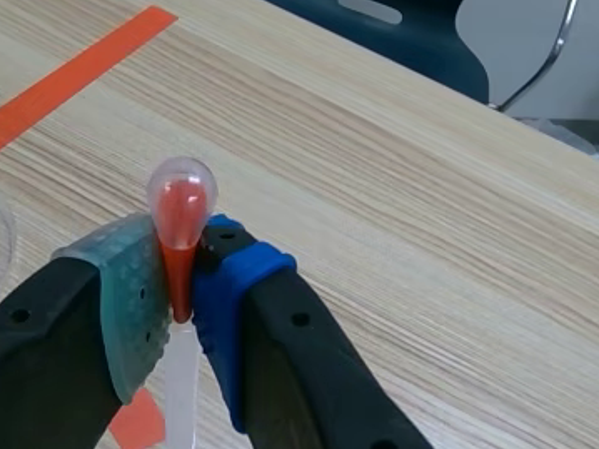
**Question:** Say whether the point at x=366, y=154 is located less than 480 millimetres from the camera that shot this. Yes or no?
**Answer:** yes

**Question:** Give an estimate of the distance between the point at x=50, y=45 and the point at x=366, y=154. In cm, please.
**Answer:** 18.4 centimetres

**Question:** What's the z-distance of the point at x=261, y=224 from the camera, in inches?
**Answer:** 12.1 inches

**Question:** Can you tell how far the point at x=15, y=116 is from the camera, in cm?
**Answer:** 30.8 centimetres

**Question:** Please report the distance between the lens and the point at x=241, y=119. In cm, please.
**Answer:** 35.4 centimetres

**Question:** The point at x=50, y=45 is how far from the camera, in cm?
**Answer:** 35.0 centimetres

